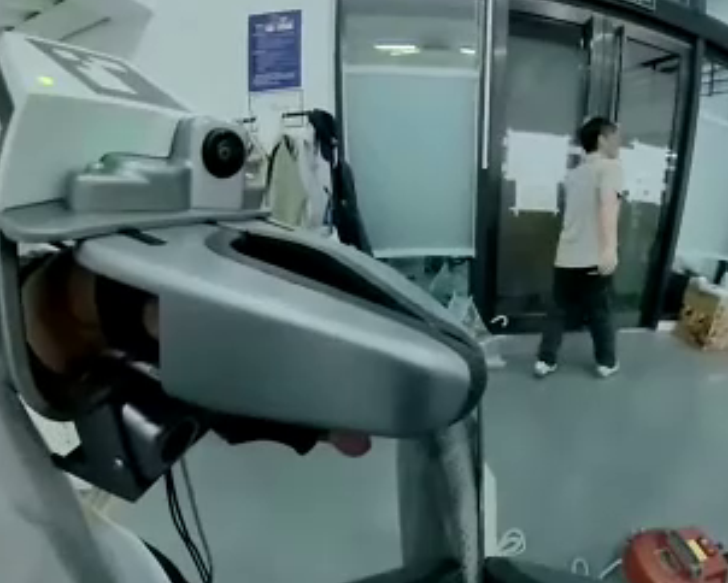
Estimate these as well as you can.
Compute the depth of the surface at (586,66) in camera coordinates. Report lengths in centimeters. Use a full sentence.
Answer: The surface at (586,66) lies at roughly 221.6 centimeters from the camera.
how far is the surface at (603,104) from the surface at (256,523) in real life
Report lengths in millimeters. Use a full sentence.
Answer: A straight line from the surface at (256,523) to the surface at (603,104) would be 3357 millimeters long.
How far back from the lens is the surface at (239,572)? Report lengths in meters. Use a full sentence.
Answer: The depth of the surface at (239,572) is 1.140 meters.
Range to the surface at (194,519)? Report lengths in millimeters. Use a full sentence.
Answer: The surface at (194,519) has a depth from the camera of 1405 millimeters.
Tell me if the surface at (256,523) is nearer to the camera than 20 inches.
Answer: no
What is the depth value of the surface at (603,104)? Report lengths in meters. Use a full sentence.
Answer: The surface at (603,104) has a depth from the camera of 2.274 meters.
